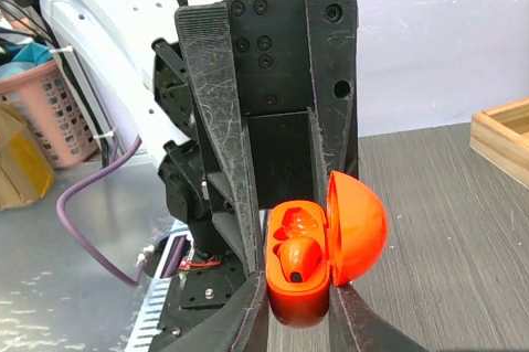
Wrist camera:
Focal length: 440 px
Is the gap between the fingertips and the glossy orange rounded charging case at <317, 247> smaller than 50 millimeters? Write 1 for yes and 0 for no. 1
